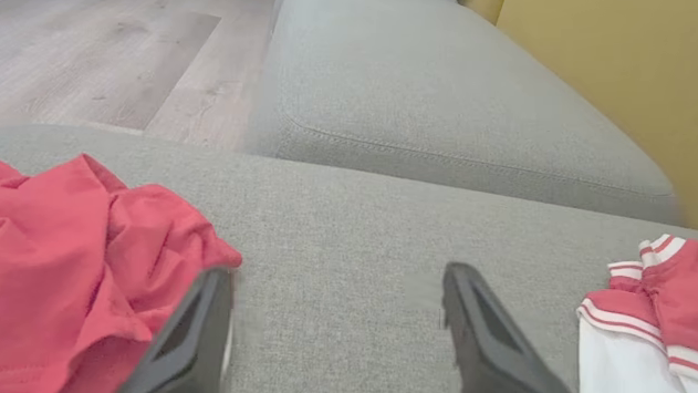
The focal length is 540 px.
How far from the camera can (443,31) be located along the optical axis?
42.19 inches

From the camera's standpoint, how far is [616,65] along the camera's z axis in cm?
97.0

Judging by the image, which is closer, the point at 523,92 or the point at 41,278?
the point at 41,278

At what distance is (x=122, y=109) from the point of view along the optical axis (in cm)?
131.5

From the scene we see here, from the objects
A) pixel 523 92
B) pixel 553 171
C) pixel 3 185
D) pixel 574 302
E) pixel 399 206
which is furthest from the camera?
pixel 523 92

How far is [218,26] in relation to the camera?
216.3 cm

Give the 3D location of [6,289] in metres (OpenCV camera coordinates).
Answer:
(-0.124, 0.033, 0.188)

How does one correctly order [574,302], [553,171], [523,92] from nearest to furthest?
1. [574,302]
2. [553,171]
3. [523,92]

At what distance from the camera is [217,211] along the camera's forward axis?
0.344 m

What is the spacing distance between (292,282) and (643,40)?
86.5 cm

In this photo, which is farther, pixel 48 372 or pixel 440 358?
pixel 440 358

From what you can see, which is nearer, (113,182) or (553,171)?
(113,182)

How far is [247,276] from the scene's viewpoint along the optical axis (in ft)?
0.947

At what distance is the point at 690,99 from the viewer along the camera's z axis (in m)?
0.775

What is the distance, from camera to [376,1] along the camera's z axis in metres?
1.197

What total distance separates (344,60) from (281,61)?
111 millimetres

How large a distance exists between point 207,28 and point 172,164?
185.0 centimetres

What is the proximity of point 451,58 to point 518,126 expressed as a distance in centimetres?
22.5

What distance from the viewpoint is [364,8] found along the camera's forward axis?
110.0 cm

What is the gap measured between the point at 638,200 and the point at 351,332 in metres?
0.545

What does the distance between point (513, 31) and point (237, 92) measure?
0.773 m

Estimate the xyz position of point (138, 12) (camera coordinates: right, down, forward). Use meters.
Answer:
(-0.802, -0.700, 2.085)

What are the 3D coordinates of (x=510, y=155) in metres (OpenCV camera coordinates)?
(0.191, -0.048, 0.650)
